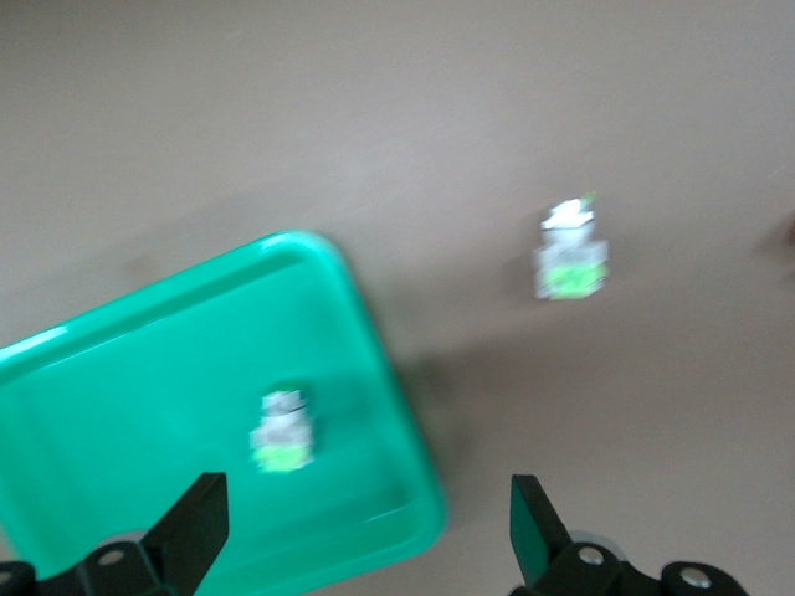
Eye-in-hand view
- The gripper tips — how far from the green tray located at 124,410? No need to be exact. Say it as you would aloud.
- thirty-one centimetres
